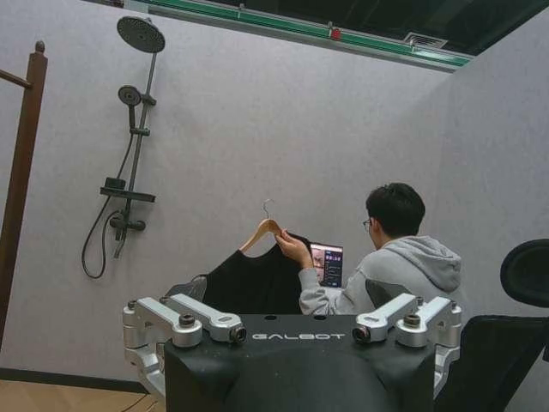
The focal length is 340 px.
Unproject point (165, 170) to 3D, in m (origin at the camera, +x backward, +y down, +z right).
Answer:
(-1.965, -0.226, -0.618)

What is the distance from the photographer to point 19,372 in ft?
6.099

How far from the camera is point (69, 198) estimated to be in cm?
191.0

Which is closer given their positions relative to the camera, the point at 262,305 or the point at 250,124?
the point at 262,305

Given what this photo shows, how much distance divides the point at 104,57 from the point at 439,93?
205.0 centimetres

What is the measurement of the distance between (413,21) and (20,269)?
4.768m

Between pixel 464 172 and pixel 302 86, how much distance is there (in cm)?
105.3

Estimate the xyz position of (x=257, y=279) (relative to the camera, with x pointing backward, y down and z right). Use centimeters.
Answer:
(-116.1, 24.1, -4.9)

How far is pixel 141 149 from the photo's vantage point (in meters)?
1.957

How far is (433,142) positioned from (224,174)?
131.9 cm

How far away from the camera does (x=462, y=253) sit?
1782mm

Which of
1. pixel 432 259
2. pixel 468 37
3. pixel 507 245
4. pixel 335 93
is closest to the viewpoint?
pixel 432 259

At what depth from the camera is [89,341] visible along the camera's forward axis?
1.903 m

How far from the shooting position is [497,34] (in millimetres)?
4181

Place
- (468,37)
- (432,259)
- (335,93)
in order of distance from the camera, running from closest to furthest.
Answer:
(432,259) < (335,93) < (468,37)

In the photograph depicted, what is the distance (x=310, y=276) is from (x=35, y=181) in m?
1.686

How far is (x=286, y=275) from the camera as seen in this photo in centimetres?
121.0

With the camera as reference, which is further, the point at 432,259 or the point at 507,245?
the point at 507,245

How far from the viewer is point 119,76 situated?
1.953m

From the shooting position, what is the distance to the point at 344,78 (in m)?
2.072

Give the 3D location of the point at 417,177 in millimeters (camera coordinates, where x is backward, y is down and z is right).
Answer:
(-2100, -199, 905)

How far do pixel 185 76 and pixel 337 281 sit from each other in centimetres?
146.7

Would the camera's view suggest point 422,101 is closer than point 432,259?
No
